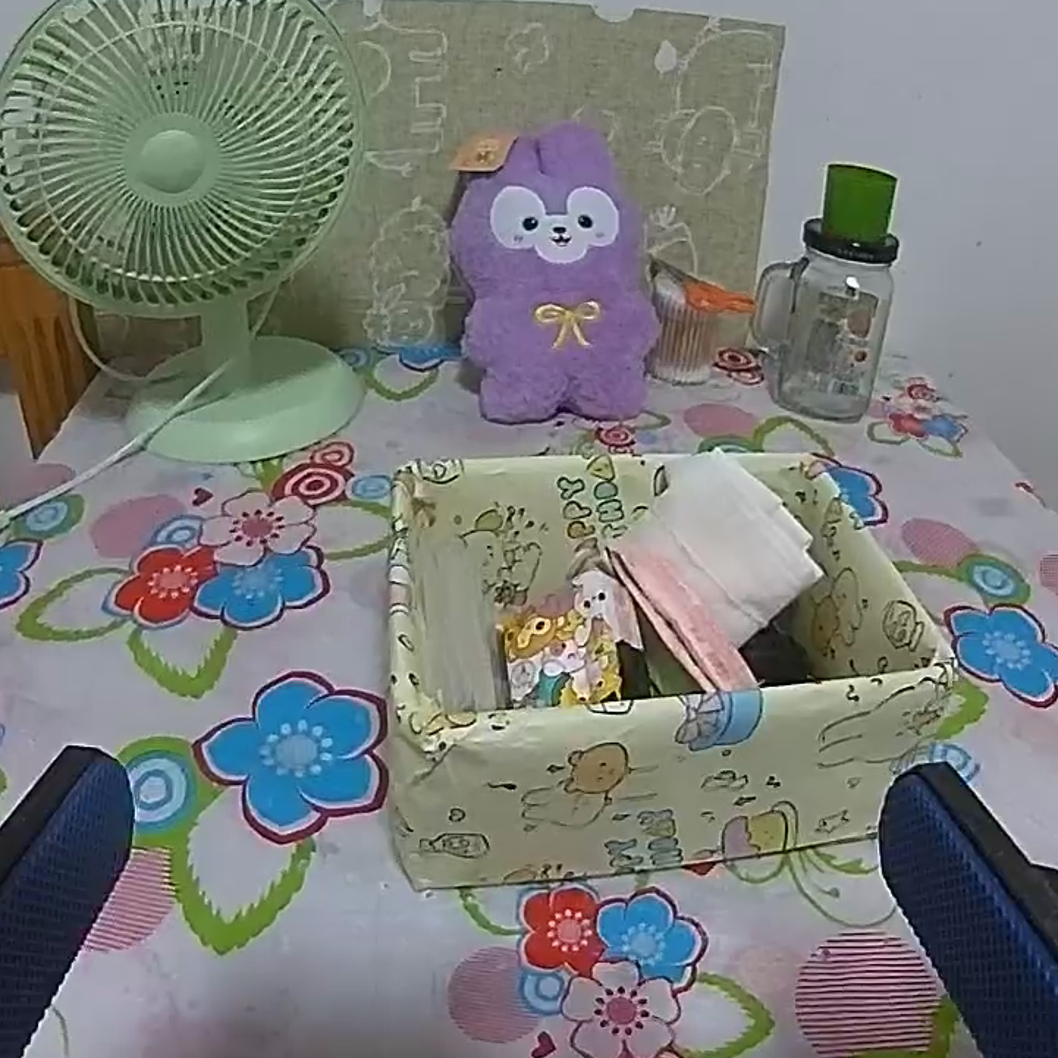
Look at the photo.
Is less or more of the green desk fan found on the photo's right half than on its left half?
less

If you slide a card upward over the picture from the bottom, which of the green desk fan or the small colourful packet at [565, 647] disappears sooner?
the small colourful packet

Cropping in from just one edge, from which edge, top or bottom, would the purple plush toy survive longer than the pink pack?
bottom

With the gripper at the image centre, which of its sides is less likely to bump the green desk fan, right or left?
right

